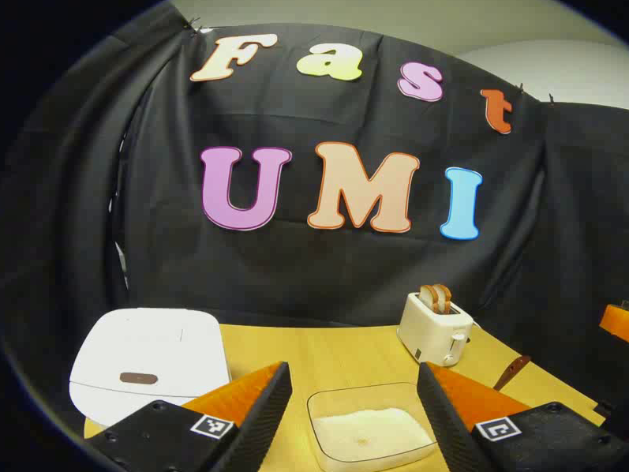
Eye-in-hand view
(1) Need depth of the spot at pixel <215, 189> from the camera. [cm] Number only.
Solution: 75.9
(2) Quick check: how far is the spot at pixel <264, 343> from the spot at pixel <417, 88>, in cm? Number only.
Solution: 105.4
(3) Is the spot at pixel <397, 118> nearer than 100 cm to the camera or not?
Solution: Yes
(4) camera to the spot at pixel <264, 343> distance pls
[cm] Number only.
Solution: 63.0
(5) Looking at this photo, what's the depth of the spot at pixel <425, 255>, in cm? Number only.
Solution: 79.4
(6) Any idea how far the spot at pixel <468, 276> is from the spot at pixel <215, 189>, in cm? Number only.
Solution: 91.0
